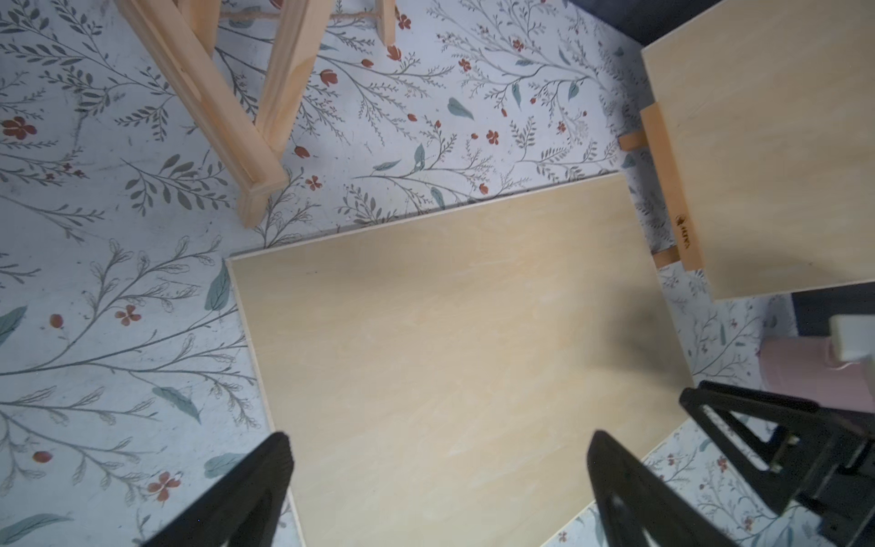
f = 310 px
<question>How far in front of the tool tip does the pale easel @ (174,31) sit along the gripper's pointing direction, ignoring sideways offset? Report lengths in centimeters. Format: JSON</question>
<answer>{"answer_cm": 12.8}</answer>
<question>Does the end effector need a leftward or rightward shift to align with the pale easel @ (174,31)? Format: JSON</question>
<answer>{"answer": "left"}</answer>
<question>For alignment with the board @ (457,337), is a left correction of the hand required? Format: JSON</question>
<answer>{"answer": false}</answer>
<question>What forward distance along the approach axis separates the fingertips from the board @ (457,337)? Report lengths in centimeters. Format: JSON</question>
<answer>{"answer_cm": 16.1}</answer>
